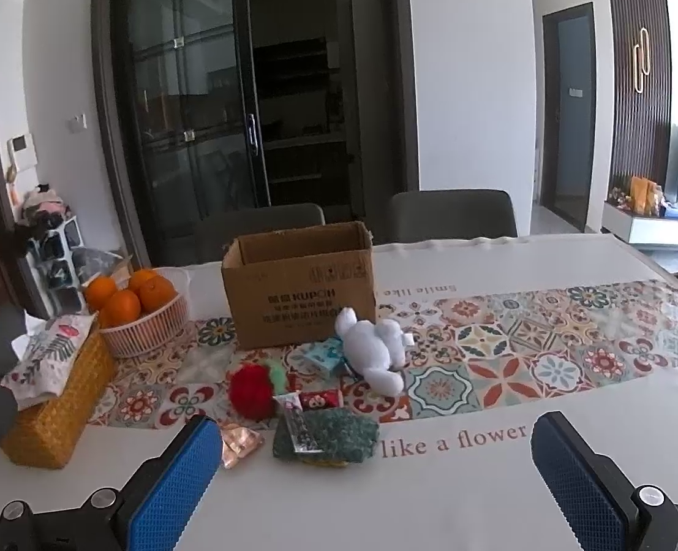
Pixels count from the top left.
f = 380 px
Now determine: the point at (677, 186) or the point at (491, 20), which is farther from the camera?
The point at (677, 186).
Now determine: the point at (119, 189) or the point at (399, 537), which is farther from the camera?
The point at (119, 189).
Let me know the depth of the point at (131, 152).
About 1.74m.
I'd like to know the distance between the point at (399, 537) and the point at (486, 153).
About 1.70m.
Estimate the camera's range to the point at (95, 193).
About 1.73m.
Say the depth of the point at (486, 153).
About 1.63m.
